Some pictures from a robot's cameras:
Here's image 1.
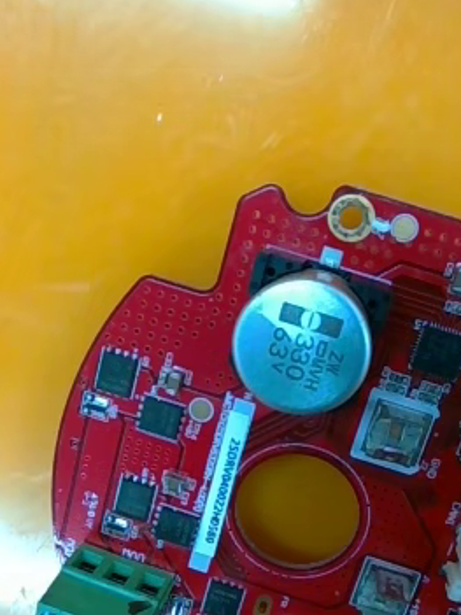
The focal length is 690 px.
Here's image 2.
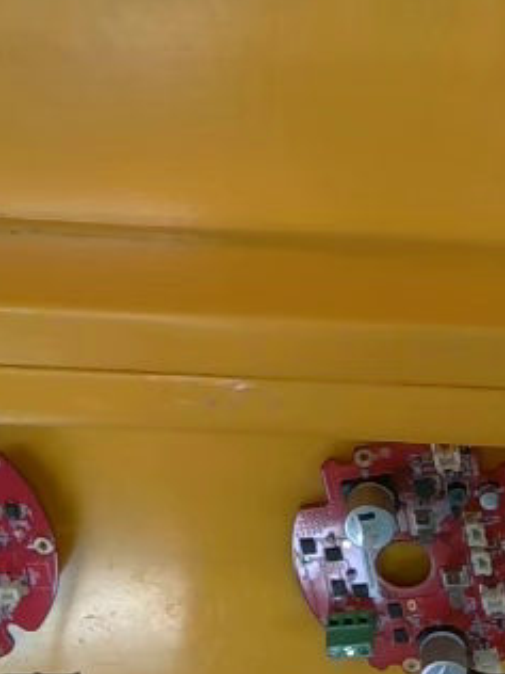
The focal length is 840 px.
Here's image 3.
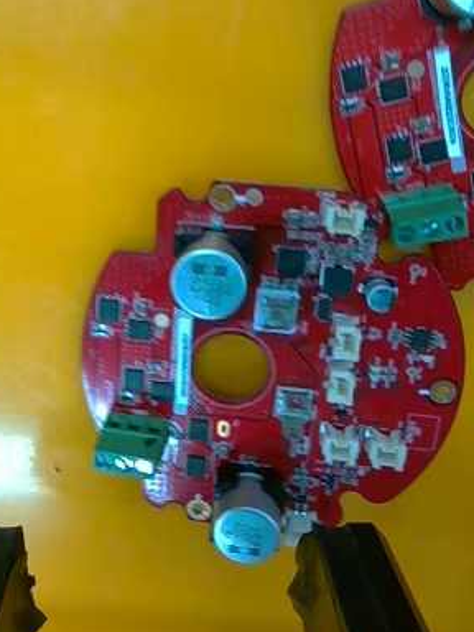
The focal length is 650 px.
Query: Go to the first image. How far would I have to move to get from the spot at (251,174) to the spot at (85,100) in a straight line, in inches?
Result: 1.0
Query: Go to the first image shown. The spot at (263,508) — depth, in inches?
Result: 4.0
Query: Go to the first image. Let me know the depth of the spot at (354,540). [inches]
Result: 3.9
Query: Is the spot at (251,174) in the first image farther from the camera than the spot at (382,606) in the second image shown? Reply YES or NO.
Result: NO
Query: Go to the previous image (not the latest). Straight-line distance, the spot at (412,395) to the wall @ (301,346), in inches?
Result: 1.2
